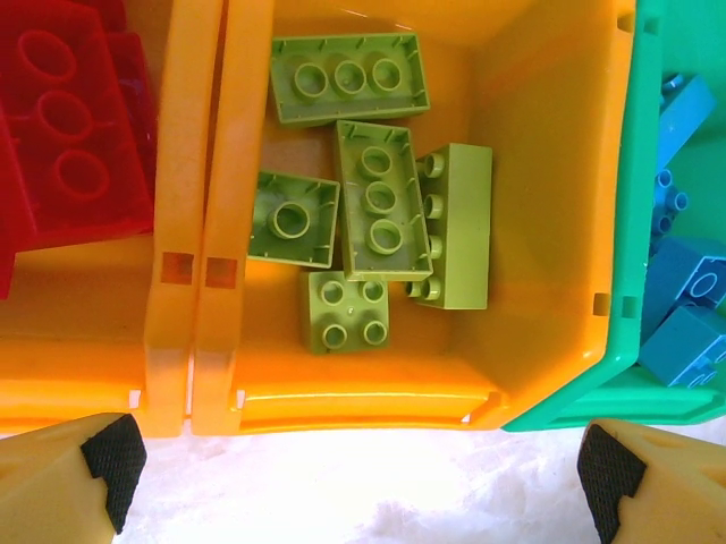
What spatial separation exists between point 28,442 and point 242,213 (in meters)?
0.059

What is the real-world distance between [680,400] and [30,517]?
238 mm

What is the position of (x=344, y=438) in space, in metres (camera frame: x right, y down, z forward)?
(-0.005, 0.071, 0.196)

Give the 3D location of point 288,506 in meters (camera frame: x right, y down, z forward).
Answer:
(-0.029, 0.098, 0.189)

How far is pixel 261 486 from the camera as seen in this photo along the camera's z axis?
0.609ft

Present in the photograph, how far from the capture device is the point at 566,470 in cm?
23.5

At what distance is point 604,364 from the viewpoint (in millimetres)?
142

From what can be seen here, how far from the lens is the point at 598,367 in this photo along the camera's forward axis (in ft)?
0.471

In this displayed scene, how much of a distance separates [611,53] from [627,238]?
0.057m

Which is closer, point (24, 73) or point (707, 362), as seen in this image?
point (24, 73)

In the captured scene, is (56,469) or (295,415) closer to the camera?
(56,469)

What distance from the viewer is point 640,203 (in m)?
0.139

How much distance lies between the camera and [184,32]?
97mm

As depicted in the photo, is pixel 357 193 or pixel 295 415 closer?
pixel 295 415

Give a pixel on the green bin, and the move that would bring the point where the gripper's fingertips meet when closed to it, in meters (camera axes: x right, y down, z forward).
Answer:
(626, 227), offset (0.084, -0.049, 0.045)

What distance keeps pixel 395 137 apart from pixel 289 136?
43 millimetres

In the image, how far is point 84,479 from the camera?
0.077m

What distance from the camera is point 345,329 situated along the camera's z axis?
6.73 inches
